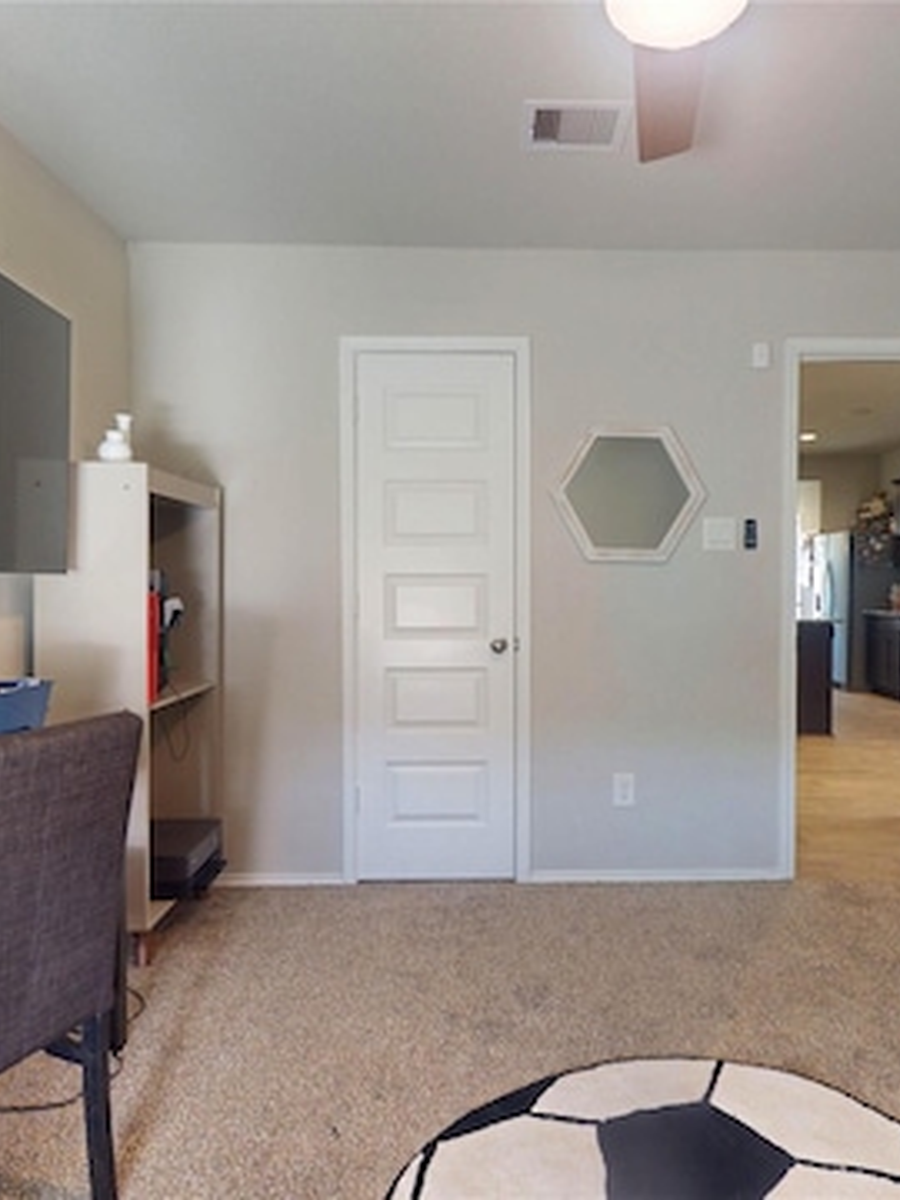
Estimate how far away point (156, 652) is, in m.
2.309
